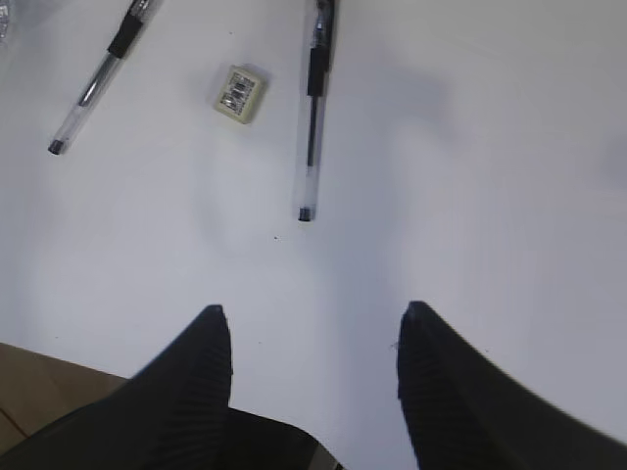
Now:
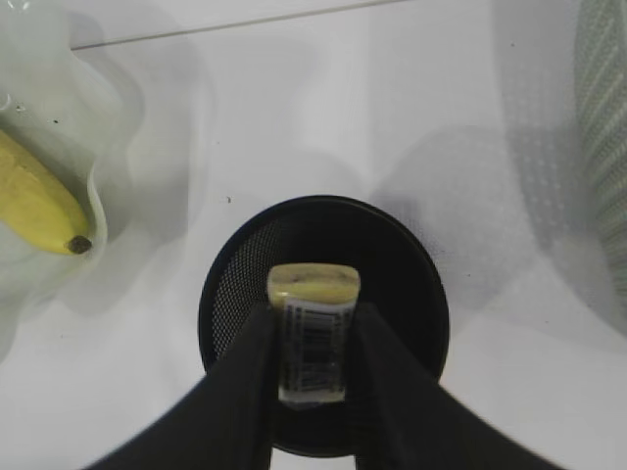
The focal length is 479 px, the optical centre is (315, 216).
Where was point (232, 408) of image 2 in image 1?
on the gripper
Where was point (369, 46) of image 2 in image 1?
out of view
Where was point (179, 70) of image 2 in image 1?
out of view
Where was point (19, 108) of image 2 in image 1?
out of view
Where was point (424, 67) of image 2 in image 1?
out of view
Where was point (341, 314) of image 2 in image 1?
moved
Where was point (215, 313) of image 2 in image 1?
out of view
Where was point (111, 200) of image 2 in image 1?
out of view
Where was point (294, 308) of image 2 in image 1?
moved
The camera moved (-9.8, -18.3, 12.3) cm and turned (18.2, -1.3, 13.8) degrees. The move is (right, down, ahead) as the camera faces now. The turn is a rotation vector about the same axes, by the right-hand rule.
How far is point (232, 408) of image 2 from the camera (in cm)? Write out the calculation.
In image 1: it moves with the camera, so can't triangulate
Depth by eye ≈ 7.4 cm
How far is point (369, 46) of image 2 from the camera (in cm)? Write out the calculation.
In image 1: out of view, so can't triangulate
Depth by eye ≈ 28.8 cm
